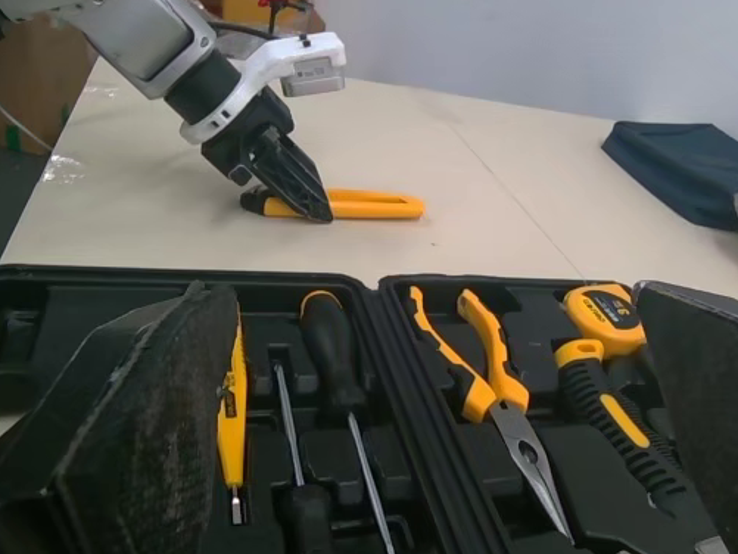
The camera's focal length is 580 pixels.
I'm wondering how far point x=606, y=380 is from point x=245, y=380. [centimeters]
18.3 cm.
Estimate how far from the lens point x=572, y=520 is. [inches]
8.8 in.
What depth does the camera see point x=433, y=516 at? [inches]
8.4 in.
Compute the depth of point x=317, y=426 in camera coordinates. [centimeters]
25.2 cm.
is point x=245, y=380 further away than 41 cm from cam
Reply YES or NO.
NO.
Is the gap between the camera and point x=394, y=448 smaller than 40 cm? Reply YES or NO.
YES.
